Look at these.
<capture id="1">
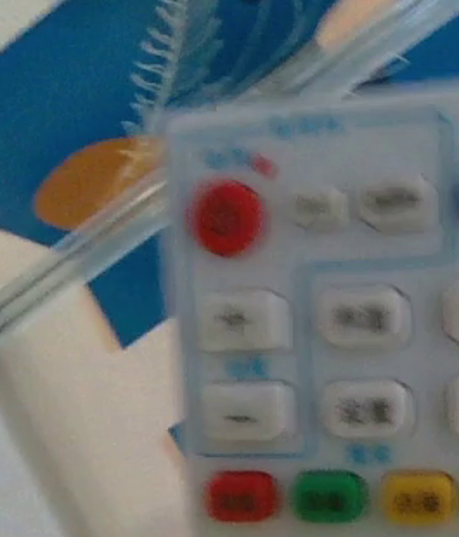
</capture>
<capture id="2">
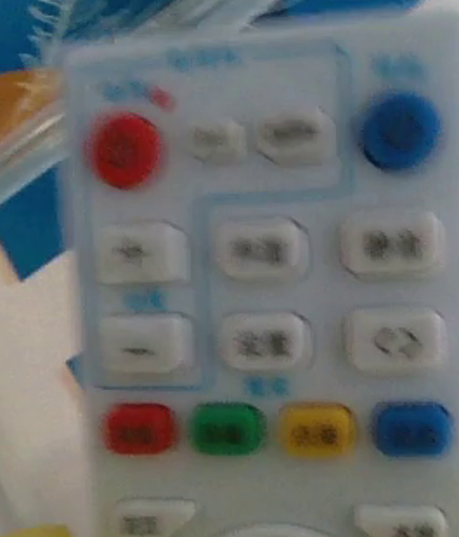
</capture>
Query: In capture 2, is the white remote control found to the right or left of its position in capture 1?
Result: Left
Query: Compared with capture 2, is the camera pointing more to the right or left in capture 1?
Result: Left
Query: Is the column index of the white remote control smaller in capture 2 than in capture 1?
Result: Yes
